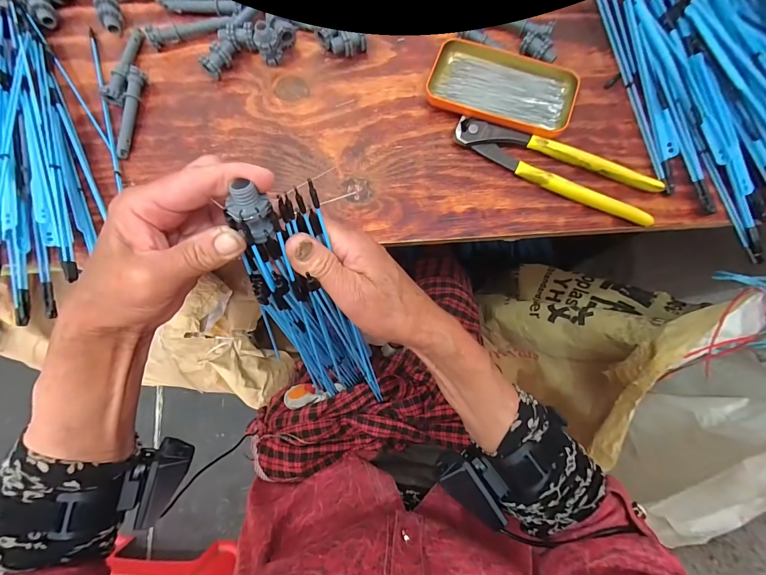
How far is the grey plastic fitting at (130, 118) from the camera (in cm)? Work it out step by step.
Opposite edges: (139, 68), (121, 160)
Physical span parallel to the image plane ≈ 9.8 cm
Span in the image = sqrt((139 - 121)^2 + (160 - 68)^2) = 94 px
Focal length ≈ 340 px
Depth = focal length * physical span / span in the image = 340 * 9.8 / 94 = 35.4 cm
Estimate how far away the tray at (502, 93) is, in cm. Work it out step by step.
Opposite edges: (431, 68), (573, 107)
Physical span parallel to the image plane ≈ 14.8 cm
Span in the image = sqrt((573 - 431)^2 + (107 - 68)^2) = 147 px
Depth = focal length * physical span / span in the image = 340 * 14.8 / 147 = 34.2 cm
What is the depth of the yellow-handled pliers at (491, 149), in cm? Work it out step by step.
Opposite edges: (456, 141), (653, 217)
Physical span parallel to the image plane ≈ 20.8 cm
Span in the image = sqrt((653 - 456)^2 + (217 - 141)^2) = 211 px
Depth = focal length * physical span / span in the image = 340 * 20.8 / 211 = 33.5 cm
